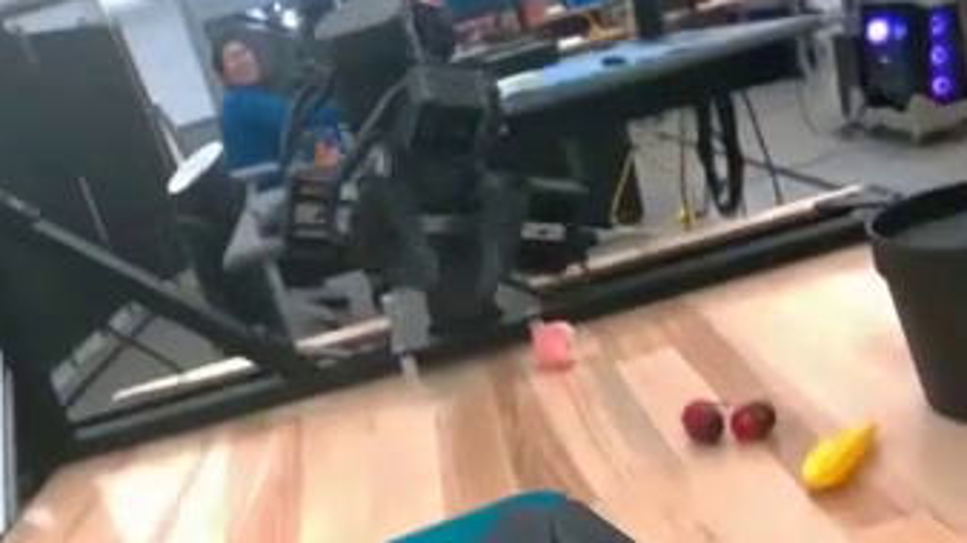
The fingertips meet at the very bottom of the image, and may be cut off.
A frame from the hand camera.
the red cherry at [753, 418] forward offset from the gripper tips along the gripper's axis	14 in.
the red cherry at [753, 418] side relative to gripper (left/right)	Right.
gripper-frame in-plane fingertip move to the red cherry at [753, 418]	6 in to the right and 6 in down.
